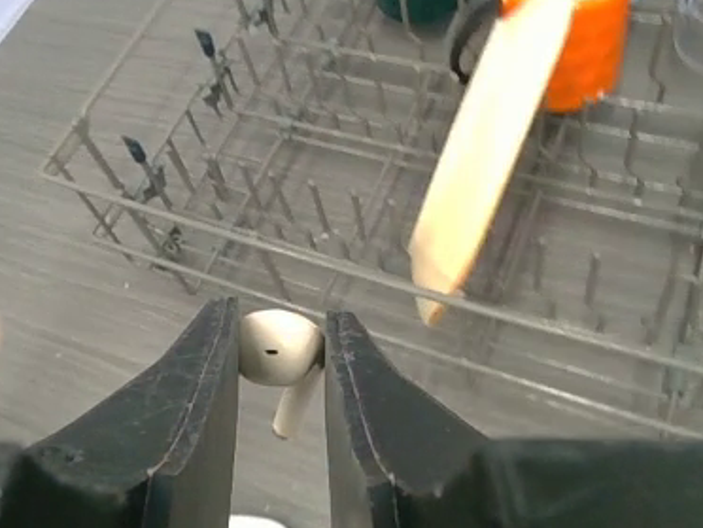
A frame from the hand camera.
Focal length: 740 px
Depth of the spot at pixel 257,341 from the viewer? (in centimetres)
Estimated at 14.5 centimetres.
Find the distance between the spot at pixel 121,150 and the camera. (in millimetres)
Around 638 millimetres.
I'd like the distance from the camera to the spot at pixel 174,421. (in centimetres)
About 8.7 centimetres from the camera.
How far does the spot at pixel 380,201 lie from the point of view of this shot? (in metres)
The spot at pixel 380,201 sits about 0.567 metres away.
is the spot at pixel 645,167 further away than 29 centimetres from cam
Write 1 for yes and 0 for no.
1
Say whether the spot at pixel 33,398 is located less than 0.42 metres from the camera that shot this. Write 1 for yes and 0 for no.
0
